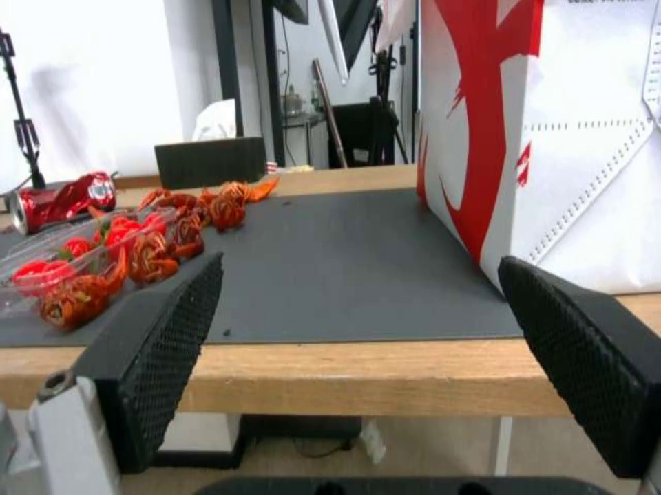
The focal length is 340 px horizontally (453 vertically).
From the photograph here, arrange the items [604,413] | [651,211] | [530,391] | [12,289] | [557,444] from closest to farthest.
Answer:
[604,413], [530,391], [651,211], [12,289], [557,444]

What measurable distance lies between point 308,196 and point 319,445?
80.5 centimetres

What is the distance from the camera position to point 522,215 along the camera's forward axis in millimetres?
228

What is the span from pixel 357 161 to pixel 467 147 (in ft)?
7.861

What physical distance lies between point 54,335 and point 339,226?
0.957 feet

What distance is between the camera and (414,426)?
1185 mm

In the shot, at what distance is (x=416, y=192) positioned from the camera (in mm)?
545

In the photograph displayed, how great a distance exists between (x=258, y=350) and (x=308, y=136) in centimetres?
174.5

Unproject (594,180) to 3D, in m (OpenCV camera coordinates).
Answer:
(0.178, -0.034, 0.221)

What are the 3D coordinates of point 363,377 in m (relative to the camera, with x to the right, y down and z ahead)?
(0.018, 0.056, 0.187)

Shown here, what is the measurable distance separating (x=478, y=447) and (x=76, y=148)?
1.386 meters

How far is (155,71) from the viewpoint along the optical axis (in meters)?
0.792

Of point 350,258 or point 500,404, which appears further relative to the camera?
point 350,258

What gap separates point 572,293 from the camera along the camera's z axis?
0.293 feet

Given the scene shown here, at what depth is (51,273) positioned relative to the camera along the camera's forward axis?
267mm

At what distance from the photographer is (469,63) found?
280mm

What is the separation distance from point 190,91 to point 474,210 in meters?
0.833

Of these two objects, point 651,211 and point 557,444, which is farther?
point 557,444

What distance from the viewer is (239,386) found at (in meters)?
0.199

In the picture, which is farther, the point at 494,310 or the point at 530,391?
the point at 494,310

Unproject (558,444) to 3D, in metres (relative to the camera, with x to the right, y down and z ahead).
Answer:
(0.741, 0.485, 1.066)

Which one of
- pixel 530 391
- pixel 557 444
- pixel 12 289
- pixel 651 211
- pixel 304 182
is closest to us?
pixel 530 391

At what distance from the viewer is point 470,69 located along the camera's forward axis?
0.913ft
